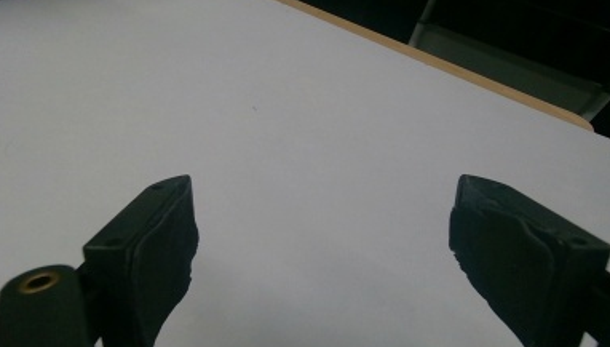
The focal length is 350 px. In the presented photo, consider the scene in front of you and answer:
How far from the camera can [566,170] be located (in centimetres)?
29.9

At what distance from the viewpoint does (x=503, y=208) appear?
0.08 metres

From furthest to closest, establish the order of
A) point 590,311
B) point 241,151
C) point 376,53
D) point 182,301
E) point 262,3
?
point 262,3, point 376,53, point 241,151, point 182,301, point 590,311

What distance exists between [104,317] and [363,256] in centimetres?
14.1

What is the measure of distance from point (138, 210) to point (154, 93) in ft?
0.65

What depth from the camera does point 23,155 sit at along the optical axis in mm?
178

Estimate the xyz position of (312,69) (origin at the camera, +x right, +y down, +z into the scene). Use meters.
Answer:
(0.007, -0.099, 0.331)

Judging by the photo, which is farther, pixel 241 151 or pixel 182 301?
pixel 241 151

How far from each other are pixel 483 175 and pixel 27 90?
0.32 metres

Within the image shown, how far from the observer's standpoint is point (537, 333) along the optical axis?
6.9cm

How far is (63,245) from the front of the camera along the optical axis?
0.489ft

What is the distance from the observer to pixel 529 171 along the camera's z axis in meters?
0.29

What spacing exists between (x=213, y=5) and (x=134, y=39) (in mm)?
130

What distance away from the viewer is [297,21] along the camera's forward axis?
1.371 ft

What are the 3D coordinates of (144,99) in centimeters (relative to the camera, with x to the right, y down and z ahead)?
(-11.2, -5.1, 23.7)

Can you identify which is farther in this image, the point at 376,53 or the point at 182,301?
the point at 376,53

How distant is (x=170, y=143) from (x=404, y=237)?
0.500 ft

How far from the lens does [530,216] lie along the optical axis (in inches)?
2.88

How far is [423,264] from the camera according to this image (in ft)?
0.63

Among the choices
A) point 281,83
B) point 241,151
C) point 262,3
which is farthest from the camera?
point 262,3

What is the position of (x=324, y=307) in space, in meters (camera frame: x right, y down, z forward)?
(0.009, 0.061, 0.159)

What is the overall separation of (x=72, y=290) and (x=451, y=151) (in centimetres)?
27.7

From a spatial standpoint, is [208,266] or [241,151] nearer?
[208,266]
